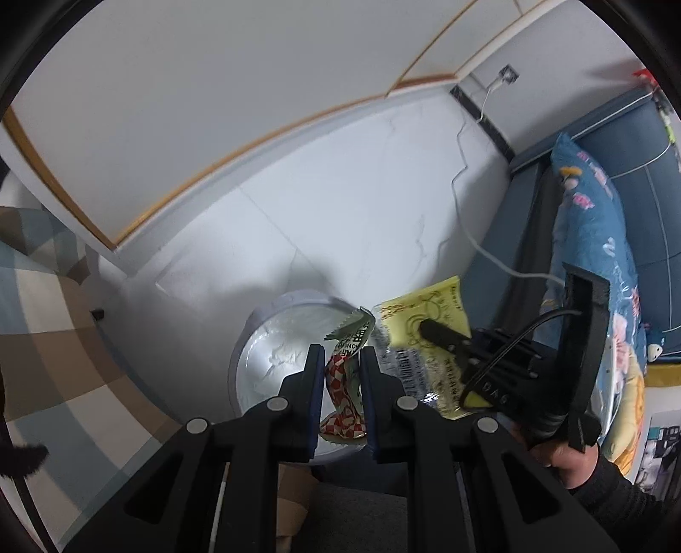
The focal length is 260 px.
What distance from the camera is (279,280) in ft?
1.718

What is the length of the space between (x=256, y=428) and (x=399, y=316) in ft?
0.583

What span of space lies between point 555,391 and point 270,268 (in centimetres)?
50.3

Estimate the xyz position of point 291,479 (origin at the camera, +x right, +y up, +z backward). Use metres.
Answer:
(-0.042, -0.165, -0.183)

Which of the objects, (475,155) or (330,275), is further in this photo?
(475,155)

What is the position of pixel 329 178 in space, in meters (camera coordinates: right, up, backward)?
(-0.025, 0.280, -0.619)

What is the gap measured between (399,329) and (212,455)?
187mm

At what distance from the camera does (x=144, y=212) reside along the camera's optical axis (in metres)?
0.313

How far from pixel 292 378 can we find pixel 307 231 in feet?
1.639

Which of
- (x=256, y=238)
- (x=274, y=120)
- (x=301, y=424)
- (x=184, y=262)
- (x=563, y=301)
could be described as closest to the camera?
(x=301, y=424)

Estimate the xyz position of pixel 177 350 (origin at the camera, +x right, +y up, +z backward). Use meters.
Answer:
(-0.304, -0.113, -0.416)

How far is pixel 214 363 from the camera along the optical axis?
1.445ft

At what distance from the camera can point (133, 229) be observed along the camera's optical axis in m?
0.312

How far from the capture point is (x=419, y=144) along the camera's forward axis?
0.804 metres

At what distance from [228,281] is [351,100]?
20.27 inches

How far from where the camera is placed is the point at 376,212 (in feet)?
2.153

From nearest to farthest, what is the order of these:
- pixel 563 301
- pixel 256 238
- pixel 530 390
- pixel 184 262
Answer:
1. pixel 530 390
2. pixel 563 301
3. pixel 184 262
4. pixel 256 238

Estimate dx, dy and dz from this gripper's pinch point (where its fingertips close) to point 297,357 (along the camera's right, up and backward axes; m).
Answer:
(-0.076, -0.089, -0.333)

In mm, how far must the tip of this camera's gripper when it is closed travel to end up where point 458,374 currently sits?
136

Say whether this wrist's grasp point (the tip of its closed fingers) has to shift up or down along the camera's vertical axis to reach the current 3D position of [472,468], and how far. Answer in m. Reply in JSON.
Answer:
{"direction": "down", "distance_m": 0.017}

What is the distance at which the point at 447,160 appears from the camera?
85.4cm

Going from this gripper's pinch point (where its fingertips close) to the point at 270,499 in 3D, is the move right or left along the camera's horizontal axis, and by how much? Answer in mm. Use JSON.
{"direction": "left", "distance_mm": 17}

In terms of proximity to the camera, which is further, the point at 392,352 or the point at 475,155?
the point at 475,155

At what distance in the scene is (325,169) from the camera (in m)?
0.619

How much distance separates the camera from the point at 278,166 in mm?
569

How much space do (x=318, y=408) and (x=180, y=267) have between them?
0.477 meters

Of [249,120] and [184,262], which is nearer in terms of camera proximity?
[249,120]
